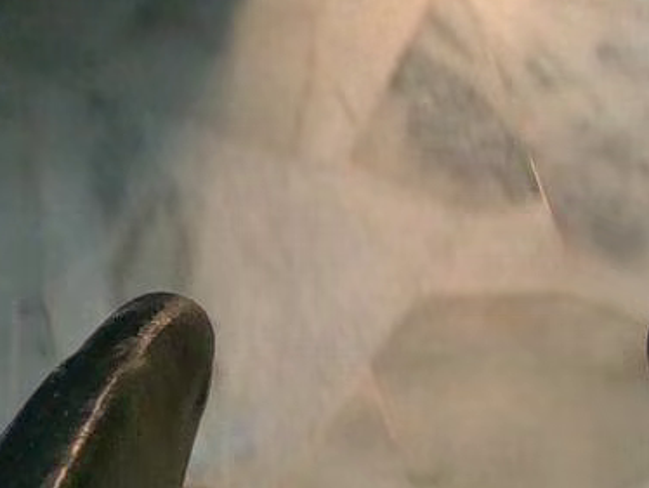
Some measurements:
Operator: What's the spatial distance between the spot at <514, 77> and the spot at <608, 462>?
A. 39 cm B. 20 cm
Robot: A
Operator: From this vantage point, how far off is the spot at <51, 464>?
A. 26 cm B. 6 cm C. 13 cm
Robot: B
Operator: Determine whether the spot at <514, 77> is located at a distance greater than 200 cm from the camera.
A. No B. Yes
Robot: A
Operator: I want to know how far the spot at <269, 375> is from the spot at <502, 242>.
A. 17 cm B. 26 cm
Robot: B
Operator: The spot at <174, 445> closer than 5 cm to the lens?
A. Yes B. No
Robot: B
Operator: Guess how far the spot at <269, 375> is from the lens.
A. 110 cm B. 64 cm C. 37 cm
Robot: B
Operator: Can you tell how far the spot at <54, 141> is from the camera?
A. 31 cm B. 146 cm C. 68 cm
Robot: C
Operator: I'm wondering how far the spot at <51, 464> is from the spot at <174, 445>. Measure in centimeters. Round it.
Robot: 3 cm
